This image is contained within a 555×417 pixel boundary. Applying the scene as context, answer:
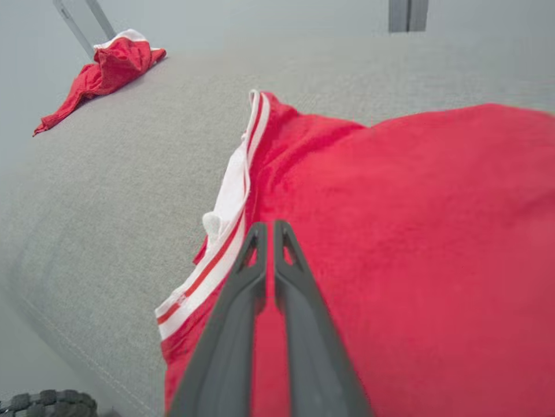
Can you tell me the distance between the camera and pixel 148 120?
35.8 cm

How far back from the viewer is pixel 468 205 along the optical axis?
0.154 metres

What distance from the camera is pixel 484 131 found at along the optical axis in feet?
0.574

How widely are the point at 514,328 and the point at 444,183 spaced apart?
0.075 metres

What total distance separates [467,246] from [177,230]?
0.196 metres

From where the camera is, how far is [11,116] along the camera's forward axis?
2.891ft

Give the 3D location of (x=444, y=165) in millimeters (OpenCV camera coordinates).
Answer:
(95, -24, 169)

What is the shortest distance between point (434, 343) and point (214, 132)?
255mm

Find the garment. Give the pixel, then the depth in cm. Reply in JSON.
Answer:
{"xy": [410, 232], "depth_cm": 15.4}

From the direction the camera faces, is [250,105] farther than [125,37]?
No

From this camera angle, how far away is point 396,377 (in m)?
0.123

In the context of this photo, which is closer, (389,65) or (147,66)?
(389,65)

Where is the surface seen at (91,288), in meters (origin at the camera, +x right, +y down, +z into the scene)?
(-0.157, 0.067, 0.231)

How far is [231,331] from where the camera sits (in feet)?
0.208

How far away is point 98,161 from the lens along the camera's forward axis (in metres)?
0.332

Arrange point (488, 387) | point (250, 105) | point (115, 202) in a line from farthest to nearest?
point (250, 105) → point (115, 202) → point (488, 387)

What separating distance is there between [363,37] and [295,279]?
0.394 m

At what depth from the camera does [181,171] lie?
27.3cm
